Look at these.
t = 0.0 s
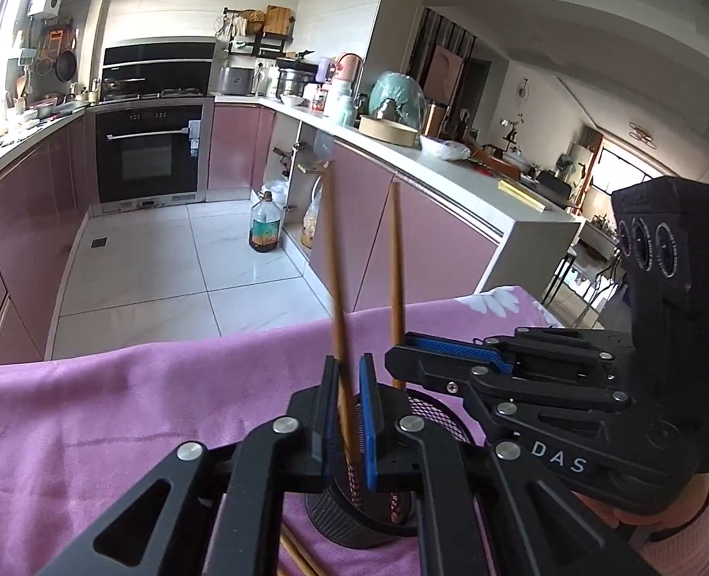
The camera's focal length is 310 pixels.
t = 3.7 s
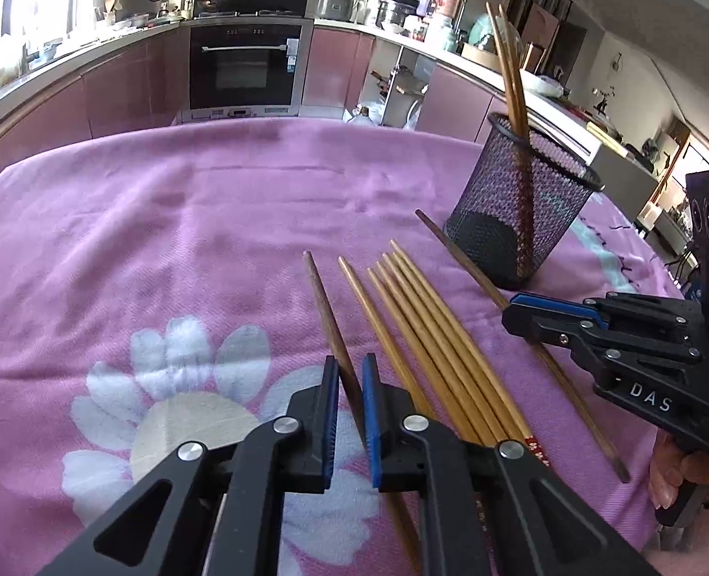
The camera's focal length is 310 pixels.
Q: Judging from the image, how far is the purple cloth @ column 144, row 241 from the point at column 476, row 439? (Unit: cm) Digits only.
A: 20
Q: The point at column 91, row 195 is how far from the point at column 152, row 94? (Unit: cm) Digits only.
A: 159
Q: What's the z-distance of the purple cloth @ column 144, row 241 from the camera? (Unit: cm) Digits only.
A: 15
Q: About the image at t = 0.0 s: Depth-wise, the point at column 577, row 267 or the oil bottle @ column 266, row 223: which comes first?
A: oil bottle @ column 266, row 223
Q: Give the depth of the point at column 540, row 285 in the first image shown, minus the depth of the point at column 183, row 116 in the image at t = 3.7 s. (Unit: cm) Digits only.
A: -81
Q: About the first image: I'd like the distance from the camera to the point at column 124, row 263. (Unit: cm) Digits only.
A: 132
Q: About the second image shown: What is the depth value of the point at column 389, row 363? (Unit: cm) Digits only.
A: 14
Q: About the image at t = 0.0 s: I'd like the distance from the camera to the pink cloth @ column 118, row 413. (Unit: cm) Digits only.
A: 18
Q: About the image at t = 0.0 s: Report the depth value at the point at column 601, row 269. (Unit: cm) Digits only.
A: 322
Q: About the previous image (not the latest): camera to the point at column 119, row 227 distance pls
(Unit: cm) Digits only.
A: 154
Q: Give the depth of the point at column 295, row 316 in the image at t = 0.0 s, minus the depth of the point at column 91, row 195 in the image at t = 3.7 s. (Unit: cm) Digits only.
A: 121
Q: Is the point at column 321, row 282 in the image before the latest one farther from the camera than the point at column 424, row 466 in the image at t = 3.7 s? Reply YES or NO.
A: YES
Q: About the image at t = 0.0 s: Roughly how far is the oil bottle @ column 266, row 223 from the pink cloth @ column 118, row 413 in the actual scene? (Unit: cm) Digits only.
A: 151
